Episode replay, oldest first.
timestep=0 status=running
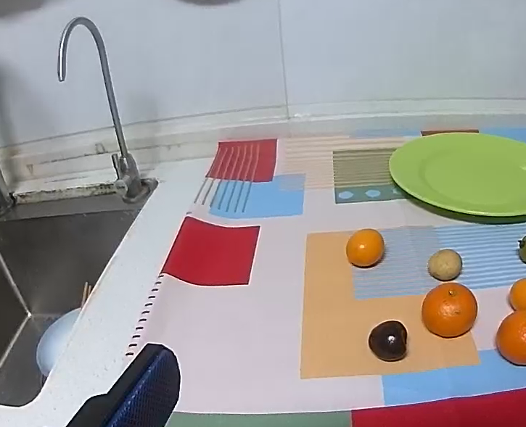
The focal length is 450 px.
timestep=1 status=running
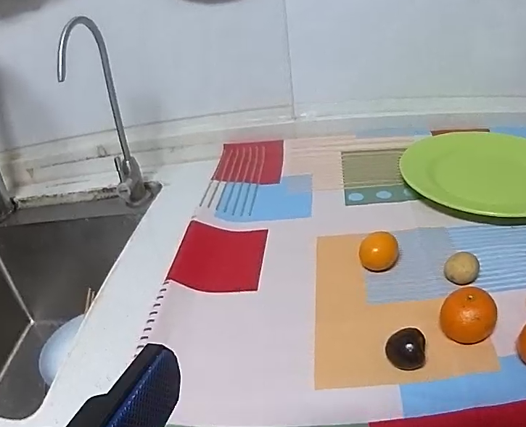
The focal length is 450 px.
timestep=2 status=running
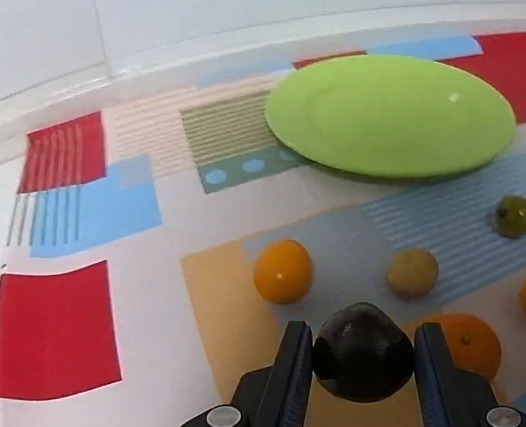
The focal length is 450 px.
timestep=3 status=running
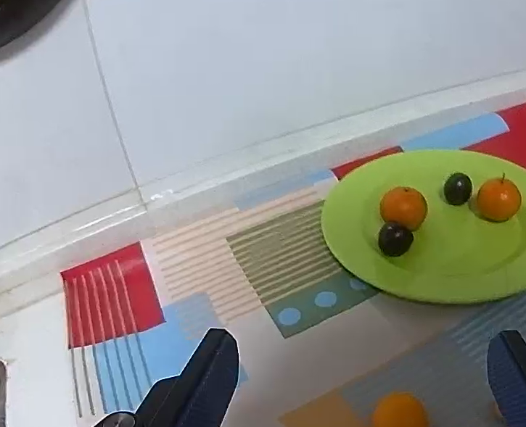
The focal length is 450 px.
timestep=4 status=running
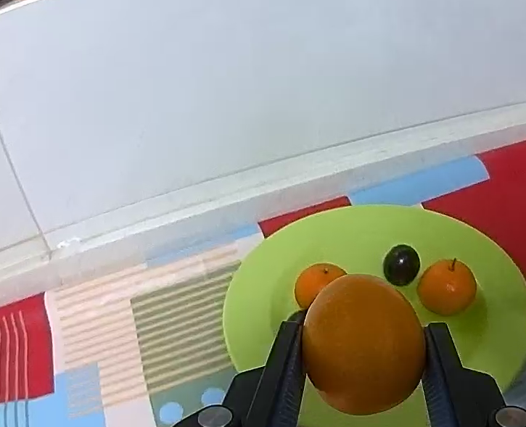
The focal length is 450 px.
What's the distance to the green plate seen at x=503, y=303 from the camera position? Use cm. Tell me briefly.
Approximately 27.6 centimetres.

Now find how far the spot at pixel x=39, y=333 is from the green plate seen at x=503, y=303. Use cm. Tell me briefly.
Approximately 36.9 centimetres.

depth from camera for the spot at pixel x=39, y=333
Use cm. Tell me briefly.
Roughly 33.8 centimetres.

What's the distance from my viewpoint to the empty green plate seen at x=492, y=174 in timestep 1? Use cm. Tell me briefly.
About 47.4 centimetres from the camera.

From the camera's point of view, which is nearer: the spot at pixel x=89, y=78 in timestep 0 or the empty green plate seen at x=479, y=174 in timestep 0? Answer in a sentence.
The empty green plate seen at x=479, y=174 in timestep 0 is closest.

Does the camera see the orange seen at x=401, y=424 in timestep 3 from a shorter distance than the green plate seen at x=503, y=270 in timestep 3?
Yes

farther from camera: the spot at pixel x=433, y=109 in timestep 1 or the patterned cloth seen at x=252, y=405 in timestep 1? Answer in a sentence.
The spot at pixel x=433, y=109 in timestep 1 lies farther out.

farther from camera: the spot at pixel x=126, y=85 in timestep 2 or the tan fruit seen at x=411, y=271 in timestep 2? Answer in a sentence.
The spot at pixel x=126, y=85 in timestep 2 lies farther out.

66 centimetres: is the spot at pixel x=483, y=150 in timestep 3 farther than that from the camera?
No

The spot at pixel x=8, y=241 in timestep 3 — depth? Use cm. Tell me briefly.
About 38.4 centimetres.

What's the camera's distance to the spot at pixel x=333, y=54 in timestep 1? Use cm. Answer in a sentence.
I'd estimate 56.6 centimetres.

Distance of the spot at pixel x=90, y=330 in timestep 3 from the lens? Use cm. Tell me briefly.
Maybe 34.4 centimetres.

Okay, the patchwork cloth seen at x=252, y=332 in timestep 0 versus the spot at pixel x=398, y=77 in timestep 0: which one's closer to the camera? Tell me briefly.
The patchwork cloth seen at x=252, y=332 in timestep 0.

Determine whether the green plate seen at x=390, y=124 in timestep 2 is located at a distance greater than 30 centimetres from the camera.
Yes

